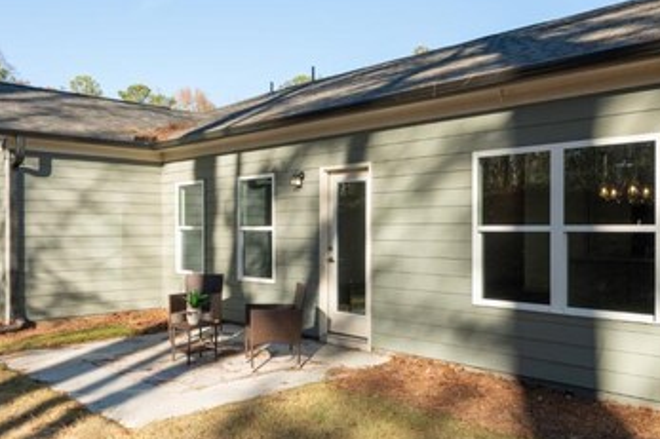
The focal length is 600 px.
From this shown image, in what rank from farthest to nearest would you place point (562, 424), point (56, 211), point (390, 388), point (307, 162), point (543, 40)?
point (56, 211)
point (307, 162)
point (543, 40)
point (390, 388)
point (562, 424)

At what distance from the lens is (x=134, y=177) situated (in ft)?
36.0

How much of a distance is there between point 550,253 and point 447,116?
1875mm

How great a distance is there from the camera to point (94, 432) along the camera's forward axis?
15.6ft

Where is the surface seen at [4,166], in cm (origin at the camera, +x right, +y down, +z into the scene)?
(-502, -81, 994)

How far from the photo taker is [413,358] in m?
6.78

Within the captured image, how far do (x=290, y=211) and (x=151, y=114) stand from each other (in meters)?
6.19

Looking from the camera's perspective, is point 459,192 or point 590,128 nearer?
point 590,128

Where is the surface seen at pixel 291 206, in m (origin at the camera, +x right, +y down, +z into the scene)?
(-0.50, -0.18, 8.48)

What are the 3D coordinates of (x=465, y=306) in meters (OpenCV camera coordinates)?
(1.43, 0.92, 6.23)

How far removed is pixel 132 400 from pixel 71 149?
598cm

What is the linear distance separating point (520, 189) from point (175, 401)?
3780 millimetres

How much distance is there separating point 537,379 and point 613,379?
0.76m

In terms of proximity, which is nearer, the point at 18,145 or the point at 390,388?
the point at 390,388

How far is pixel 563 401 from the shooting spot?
17.0 feet

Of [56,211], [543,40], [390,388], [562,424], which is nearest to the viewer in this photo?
[562,424]

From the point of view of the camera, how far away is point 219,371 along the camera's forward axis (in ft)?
21.2

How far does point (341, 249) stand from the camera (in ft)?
25.6

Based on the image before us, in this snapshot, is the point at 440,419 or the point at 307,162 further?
the point at 307,162

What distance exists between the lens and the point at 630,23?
606 cm

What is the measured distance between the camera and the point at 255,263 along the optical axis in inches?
363

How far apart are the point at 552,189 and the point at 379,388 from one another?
8.26ft

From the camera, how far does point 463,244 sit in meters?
6.25
